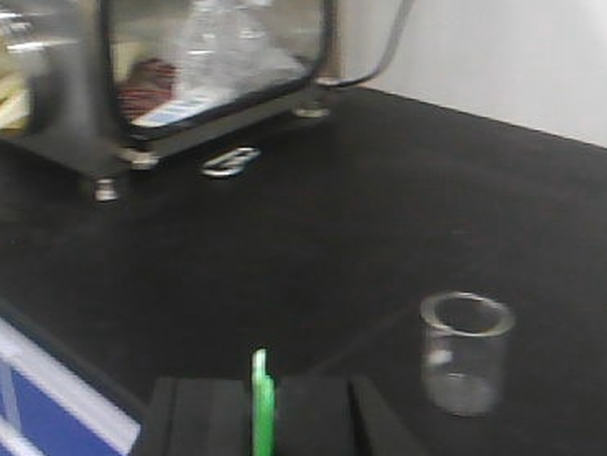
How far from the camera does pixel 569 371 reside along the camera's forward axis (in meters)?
0.639

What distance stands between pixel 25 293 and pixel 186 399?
0.660 meters

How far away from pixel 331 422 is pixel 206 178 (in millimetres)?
869

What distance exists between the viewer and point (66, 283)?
744mm

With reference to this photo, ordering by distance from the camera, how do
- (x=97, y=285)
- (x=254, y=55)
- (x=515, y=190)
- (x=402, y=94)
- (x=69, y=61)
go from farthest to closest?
(x=402, y=94)
(x=254, y=55)
(x=515, y=190)
(x=69, y=61)
(x=97, y=285)

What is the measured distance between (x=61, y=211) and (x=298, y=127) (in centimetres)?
37.5

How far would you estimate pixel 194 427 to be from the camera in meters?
0.105

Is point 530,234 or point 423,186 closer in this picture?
point 530,234

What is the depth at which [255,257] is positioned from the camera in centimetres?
79.2

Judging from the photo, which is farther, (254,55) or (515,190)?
(254,55)

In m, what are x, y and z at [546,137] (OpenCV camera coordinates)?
(0.321, -0.120, 1.097)

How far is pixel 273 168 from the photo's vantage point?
0.994m

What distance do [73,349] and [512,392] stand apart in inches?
13.56

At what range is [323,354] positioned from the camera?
0.651 meters

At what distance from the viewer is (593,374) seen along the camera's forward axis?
2.085ft

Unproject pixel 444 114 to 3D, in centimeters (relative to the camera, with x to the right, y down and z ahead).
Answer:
(20.3, -16.4, 118.3)

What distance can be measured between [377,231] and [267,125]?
30.5 centimetres

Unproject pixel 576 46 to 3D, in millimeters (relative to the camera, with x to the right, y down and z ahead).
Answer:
(344, -229, 1052)

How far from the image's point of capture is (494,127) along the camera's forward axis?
1135 mm

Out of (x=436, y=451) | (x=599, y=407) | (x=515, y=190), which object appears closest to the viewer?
(x=436, y=451)

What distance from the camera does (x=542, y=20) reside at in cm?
107.0

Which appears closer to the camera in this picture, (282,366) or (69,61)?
(282,366)

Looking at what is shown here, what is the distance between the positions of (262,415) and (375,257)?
693 mm
